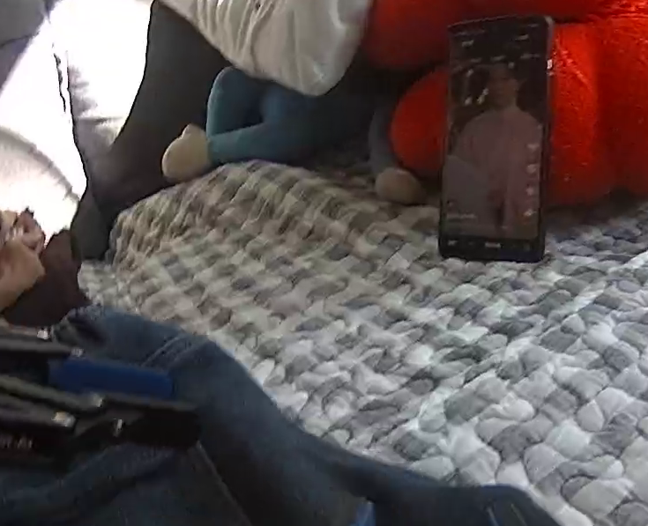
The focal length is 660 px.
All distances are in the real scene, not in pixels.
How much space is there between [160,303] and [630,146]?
35.8 cm

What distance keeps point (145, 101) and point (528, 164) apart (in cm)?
50.1

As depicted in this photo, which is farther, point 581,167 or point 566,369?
point 581,167

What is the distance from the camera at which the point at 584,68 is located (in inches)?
15.83

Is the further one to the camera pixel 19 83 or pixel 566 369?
pixel 19 83

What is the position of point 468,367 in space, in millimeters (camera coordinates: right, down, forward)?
(70, 51, 311)

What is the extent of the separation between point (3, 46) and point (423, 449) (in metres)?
0.678

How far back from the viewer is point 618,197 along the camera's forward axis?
43.3 centimetres

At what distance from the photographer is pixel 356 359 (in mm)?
354

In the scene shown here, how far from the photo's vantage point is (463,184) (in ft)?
1.388

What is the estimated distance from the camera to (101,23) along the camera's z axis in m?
0.742

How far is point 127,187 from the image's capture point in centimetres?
74.5

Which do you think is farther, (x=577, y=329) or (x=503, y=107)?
(x=503, y=107)

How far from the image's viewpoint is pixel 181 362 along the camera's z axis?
29.4cm

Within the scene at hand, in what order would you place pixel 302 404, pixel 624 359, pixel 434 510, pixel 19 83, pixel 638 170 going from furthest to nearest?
pixel 19 83
pixel 638 170
pixel 302 404
pixel 624 359
pixel 434 510

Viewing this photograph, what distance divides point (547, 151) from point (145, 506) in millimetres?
306

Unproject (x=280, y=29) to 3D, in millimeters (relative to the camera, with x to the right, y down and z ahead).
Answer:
(-43, -209, 559)

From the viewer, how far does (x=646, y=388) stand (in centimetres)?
26.0

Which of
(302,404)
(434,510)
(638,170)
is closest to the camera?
(434,510)

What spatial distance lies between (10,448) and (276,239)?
0.348m

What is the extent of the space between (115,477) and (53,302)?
25.6cm

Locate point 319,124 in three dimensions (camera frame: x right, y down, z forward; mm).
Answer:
(-7, -143, 667)

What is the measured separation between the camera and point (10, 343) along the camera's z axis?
0.901 ft
